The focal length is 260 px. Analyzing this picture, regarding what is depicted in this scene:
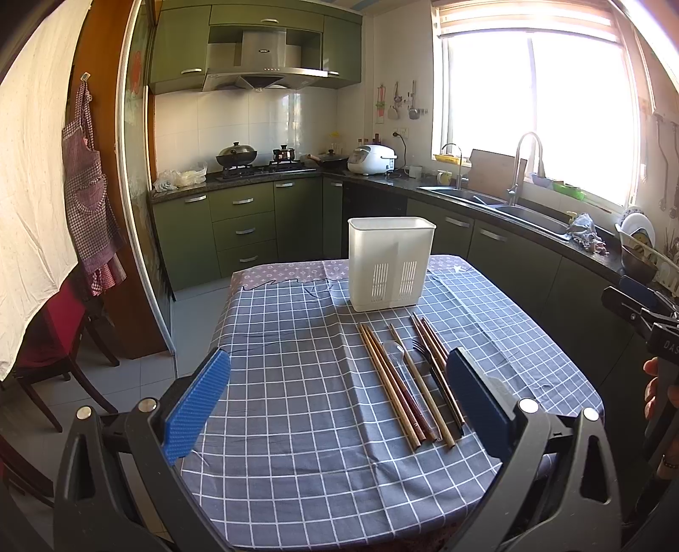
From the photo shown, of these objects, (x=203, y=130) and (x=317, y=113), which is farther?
(x=317, y=113)

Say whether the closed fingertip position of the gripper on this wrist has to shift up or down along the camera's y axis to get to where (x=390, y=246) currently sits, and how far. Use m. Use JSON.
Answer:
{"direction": "up", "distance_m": 0.085}

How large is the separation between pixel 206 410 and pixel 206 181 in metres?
1.945

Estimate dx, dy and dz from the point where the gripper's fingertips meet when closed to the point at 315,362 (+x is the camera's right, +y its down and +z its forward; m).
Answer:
(-0.032, 0.085, 0.230)

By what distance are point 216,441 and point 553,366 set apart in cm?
51.5

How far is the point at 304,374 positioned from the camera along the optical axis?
0.339 metres

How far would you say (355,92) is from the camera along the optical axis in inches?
76.84

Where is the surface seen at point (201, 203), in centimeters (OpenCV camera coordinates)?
(-89.5, -49.3, 151.2)

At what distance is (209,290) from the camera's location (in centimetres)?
183.5

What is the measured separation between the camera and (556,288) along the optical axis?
0.685 metres

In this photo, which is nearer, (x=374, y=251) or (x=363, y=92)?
(x=374, y=251)

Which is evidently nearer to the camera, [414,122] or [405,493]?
[405,493]

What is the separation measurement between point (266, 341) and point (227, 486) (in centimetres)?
23.8

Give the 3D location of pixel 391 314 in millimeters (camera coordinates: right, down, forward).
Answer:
(98, 65, 462)

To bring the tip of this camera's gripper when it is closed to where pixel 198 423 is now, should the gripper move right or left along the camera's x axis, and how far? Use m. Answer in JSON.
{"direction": "left", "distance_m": 0.048}

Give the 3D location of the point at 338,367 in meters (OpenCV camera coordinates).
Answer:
(0.002, 0.126, 0.352)

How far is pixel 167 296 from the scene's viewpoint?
59.27 inches

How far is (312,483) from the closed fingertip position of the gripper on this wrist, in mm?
187

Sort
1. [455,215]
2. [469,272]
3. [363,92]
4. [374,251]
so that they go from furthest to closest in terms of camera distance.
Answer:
[363,92]
[455,215]
[469,272]
[374,251]

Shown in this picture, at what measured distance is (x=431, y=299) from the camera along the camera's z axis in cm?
50.3

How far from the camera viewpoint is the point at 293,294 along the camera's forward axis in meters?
0.516

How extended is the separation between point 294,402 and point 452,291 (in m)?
0.404

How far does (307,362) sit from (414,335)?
18.1 centimetres

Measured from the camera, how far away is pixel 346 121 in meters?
2.159

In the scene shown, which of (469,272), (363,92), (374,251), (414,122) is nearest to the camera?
(374,251)

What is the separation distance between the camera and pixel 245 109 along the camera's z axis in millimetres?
1801

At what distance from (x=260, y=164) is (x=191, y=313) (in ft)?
4.543
